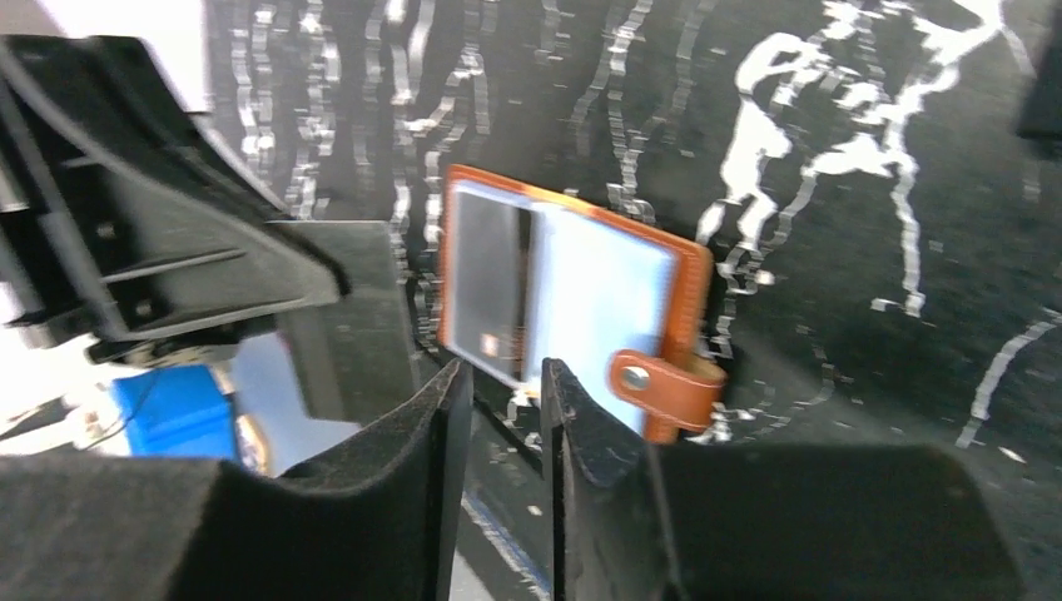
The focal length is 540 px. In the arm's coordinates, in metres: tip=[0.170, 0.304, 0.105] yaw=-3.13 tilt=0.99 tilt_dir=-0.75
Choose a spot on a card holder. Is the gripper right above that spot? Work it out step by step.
Card holder: at (576, 287)
Spot straight below the gripper: (656, 319)
Gap right in the picture: about -0.042 m
Gap up in the picture: about 0.005 m
Picture right, in the arm's axes = (cos(yaw), sin(yaw)) = (cos(-3.13), sin(-3.13)) = (-1.000, -0.012)
Picture up, in the arm's axes = (-sin(yaw), cos(yaw)) = (0.012, -1.000)
Move = gap right * picture right + gap up * picture up = -0.042 * (-1.000, -0.012) + 0.005 * (0.012, -1.000) = (0.042, -0.004) m
Goal = tip + move = (0.170, 0.304) + (0.042, -0.004) = (0.212, 0.300) m
Distance to move = sqrt(0.042^2 + (-0.004)^2) = 0.042 m
Lined up (within 0.02 m)? 0.042 >= 0.02, so no
